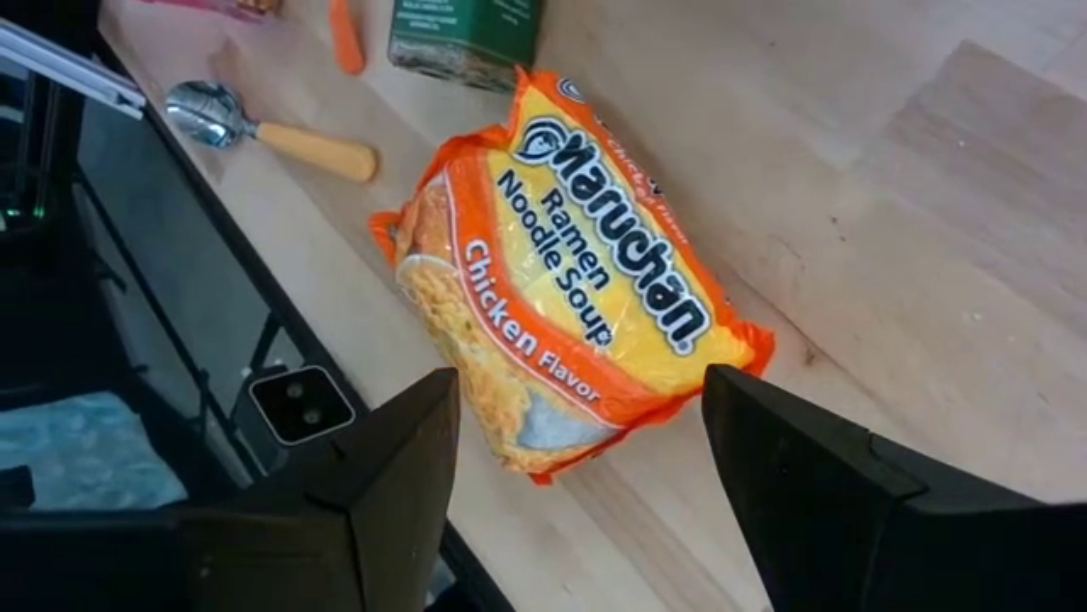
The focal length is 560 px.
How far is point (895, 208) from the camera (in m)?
0.160
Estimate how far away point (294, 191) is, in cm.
32.8
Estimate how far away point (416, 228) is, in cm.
21.3
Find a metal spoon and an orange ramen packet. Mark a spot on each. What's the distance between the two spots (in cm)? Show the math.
Metal spoon: at (206, 113), depth ≈ 34.6 cm
Orange ramen packet: at (580, 315), depth ≈ 18.3 cm
Offset in the image plane ≈ 25.5 cm
Depth offset = 34.6 - 18.3 = 16.3 cm
Total distance = √(offset in the image plane² + depth offset²) = √(25.5² + 16.3²) = 30.3 cm
